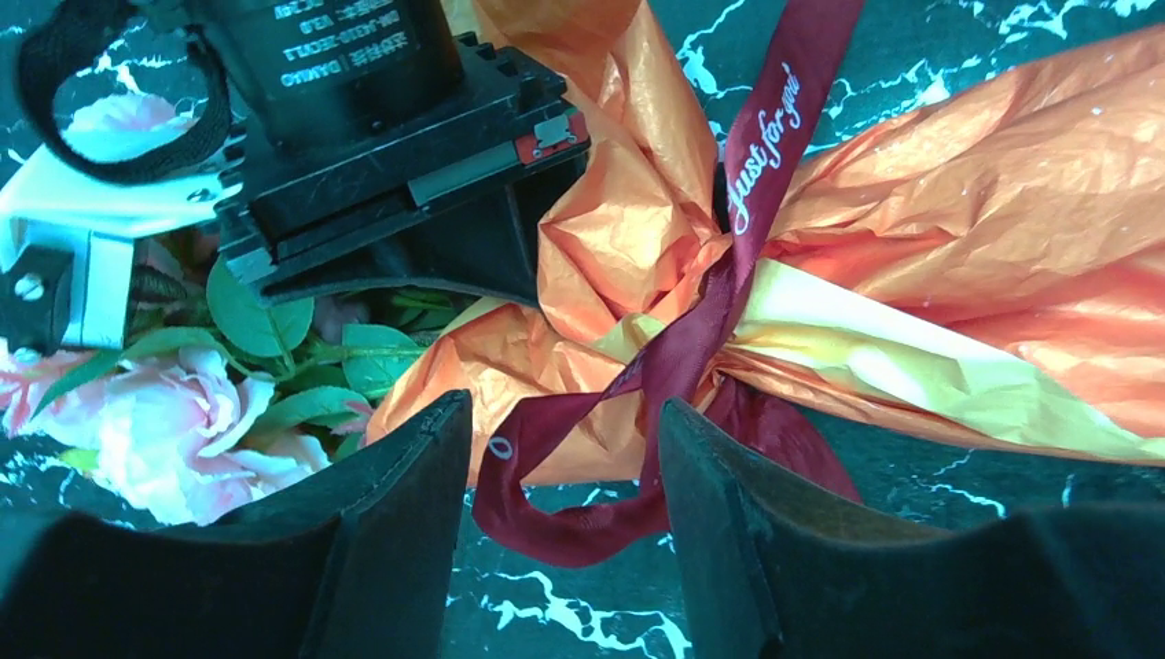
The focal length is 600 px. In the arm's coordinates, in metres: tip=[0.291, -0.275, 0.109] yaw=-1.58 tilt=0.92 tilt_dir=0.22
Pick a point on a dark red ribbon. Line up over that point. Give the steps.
Dark red ribbon: at (661, 367)
Spot straight below the gripper: (597, 393)
Gap right in the picture ≈ 0.020 m
Gap up in the picture ≈ 0.008 m
Picture right, in the arm's axes = (cos(yaw), sin(yaw)) = (cos(-1.58), sin(-1.58)) = (-0.009, -1.000)
Picture up, in the arm's axes = (-sin(yaw), cos(yaw)) = (1.000, -0.009)
Move = gap right * picture right + gap up * picture up = 0.020 * (-0.009, -1.000) + 0.008 * (1.000, -0.009) = (0.008, -0.020) m
New position = tip + move = (0.291, -0.275) + (0.008, -0.020) = (0.299, -0.295) m
Distance to move = sqrt(0.008^2 + (-0.020)^2) = 0.022 m
Lined up to begin with (within 0.02 m)? 0.022 >= 0.02, so no
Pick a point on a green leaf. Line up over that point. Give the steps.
Green leaf: at (260, 328)
Spot straight below the gripper: (597, 393)
Gap right in the picture ≈ -0.111 m
Gap up in the picture ≈ 0.020 m
Picture right, in the arm's axes = (cos(yaw), sin(yaw)) = (cos(-1.58), sin(-1.58)) = (-0.009, -1.000)
Picture up, in the arm's axes = (-sin(yaw), cos(yaw)) = (1.000, -0.009)
Move = gap right * picture right + gap up * picture up = -0.111 * (-0.009, -1.000) + 0.020 * (1.000, -0.009) = (0.021, 0.111) m
New position = tip + move = (0.291, -0.275) + (0.021, 0.111) = (0.312, -0.164) m
Distance to move = sqrt(0.021^2 + 0.111^2) = 0.113 m
Lined up to begin with (within 0.02 m)? 0.113 >= 0.02, so no
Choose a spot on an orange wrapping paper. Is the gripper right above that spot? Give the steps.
Orange wrapping paper: at (973, 213)
Spot straight below the gripper: (597, 393)
Gap right in the picture ≈ 0.099 m
Gap up in the picture ≈ 0.048 m
Picture right, in the arm's axes = (cos(yaw), sin(yaw)) = (cos(-1.58), sin(-1.58)) = (-0.009, -1.000)
Picture up, in the arm's axes = (-sin(yaw), cos(yaw)) = (1.000, -0.009)
Move = gap right * picture right + gap up * picture up = 0.099 * (-0.009, -1.000) + 0.048 * (1.000, -0.009) = (0.047, -0.099) m
New position = tip + move = (0.291, -0.275) + (0.047, -0.099) = (0.338, -0.374) m
Distance to move = sqrt(0.047^2 + (-0.099)^2) = 0.110 m
Lined up (within 0.02 m)? 0.110 >= 0.02, so no
